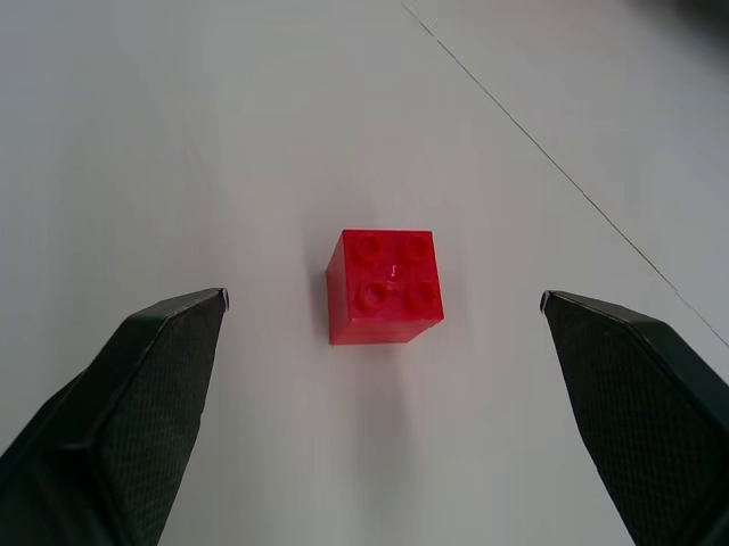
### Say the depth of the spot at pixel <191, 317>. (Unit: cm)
8.0 centimeters

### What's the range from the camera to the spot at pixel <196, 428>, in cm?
8.3 centimeters

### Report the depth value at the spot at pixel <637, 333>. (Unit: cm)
6.9 centimeters

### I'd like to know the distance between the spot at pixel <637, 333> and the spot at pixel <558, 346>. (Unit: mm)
26 millimeters

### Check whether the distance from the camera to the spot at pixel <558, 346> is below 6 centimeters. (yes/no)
No

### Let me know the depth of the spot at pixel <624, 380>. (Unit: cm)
7.1 centimeters

